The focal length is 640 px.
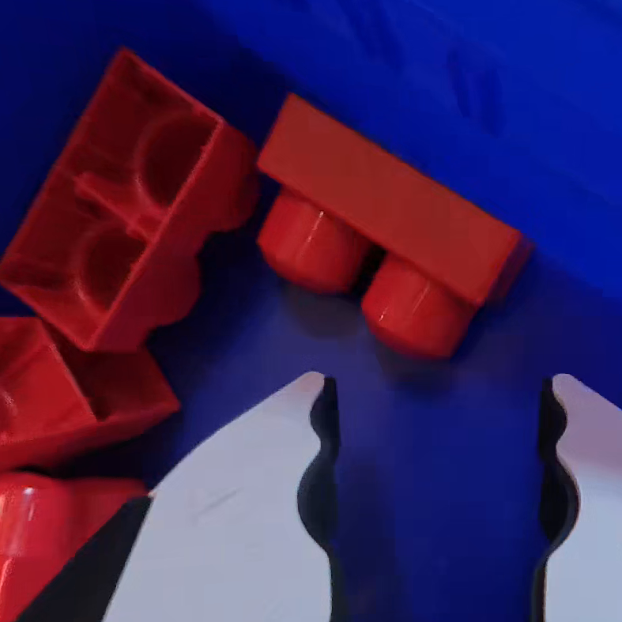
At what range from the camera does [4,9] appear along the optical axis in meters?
0.153

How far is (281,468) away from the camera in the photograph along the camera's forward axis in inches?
3.90

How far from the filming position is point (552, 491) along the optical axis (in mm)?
95

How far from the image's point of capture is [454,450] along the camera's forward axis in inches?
6.67

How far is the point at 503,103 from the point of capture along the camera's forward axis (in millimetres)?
111

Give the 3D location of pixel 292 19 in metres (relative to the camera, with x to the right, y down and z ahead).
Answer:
(-0.001, -0.058, 0.149)

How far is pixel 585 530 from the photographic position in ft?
0.254

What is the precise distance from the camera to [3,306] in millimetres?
188

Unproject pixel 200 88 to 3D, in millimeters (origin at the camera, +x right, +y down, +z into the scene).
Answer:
(-26, -57, 200)

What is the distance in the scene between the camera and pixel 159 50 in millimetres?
184

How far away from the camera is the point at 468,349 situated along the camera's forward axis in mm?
171
